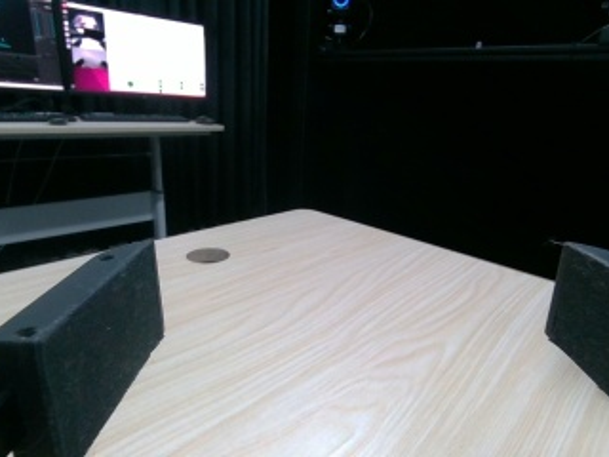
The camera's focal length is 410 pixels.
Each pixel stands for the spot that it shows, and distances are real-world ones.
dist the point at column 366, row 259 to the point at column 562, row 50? ~0.94 m
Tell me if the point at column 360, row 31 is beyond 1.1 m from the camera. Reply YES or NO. YES
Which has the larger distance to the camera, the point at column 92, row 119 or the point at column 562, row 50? the point at column 92, row 119
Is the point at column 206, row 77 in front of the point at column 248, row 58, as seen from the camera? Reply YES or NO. YES
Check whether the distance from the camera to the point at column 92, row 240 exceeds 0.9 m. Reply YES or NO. YES
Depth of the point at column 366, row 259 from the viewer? ~0.50 m
